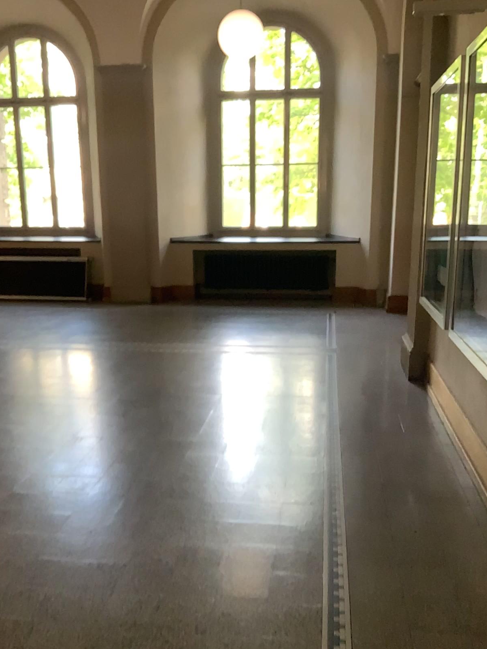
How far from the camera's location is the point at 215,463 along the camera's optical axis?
3614 mm

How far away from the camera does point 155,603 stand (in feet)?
7.79

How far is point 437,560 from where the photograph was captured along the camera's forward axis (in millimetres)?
2635

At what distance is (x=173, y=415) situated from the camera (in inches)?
174

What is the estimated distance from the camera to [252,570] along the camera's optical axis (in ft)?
8.48

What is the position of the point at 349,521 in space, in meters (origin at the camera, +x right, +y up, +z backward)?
(0.48, -0.90, -2.97)

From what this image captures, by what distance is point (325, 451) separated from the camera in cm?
379

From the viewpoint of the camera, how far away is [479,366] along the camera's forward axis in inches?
113

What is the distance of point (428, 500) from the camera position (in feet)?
10.4

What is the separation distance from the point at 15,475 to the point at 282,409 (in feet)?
5.99

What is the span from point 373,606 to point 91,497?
1.52 metres

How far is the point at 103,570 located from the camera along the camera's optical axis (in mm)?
2597

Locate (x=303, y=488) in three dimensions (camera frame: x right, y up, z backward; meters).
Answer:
(0.31, -0.84, -3.32)

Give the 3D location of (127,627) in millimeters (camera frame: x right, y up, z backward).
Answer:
(-402, -1053, -2235)
